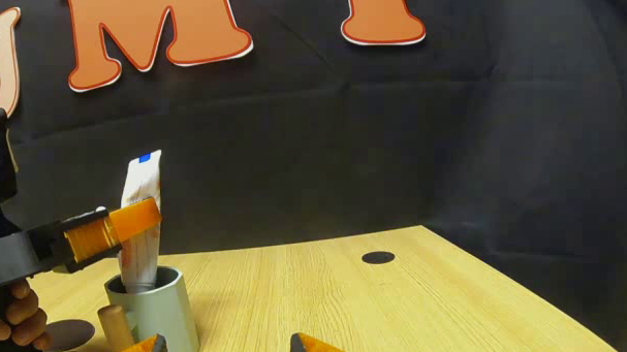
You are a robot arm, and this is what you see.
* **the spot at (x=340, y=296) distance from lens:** 37.0 cm.
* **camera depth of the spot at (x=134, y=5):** 44.7 cm.
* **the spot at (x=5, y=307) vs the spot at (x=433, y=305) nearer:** The spot at (x=5, y=307).
